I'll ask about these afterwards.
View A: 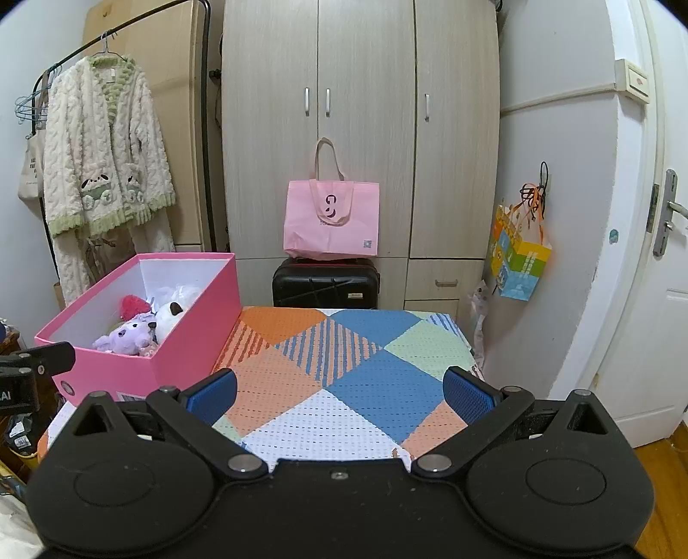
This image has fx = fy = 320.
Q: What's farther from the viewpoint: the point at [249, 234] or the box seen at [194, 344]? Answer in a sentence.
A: I think the point at [249, 234].
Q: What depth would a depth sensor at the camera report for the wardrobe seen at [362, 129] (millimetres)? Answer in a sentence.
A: The camera is 1023 mm from the wardrobe seen at [362, 129].
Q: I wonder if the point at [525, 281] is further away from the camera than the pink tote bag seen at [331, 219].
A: Nope
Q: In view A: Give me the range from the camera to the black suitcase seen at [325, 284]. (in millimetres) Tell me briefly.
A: Approximately 1039 mm.
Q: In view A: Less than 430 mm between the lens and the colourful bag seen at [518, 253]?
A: Nope
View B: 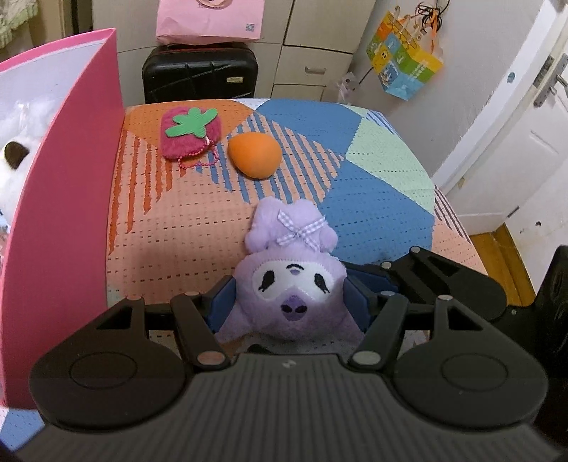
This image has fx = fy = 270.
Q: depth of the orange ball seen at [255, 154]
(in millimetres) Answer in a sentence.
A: That's 216 mm.
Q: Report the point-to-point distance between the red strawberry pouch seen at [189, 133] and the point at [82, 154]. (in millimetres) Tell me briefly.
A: approx 100 mm
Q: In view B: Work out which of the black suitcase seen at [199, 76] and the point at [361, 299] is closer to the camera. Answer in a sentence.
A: The point at [361, 299] is the nearer one.
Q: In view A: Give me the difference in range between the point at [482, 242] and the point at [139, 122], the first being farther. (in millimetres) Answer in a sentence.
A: The point at [482, 242] is 336 mm farther back.
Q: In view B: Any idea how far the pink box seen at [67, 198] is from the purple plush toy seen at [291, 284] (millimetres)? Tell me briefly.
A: Straight line: 131 mm.
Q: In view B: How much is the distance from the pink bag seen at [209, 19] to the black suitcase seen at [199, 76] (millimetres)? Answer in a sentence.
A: It's about 183 mm.
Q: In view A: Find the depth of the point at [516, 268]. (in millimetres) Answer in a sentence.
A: It's roughly 822 mm from the lens.
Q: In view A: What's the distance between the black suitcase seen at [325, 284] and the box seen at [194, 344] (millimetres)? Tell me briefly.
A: Looks like 706 mm.
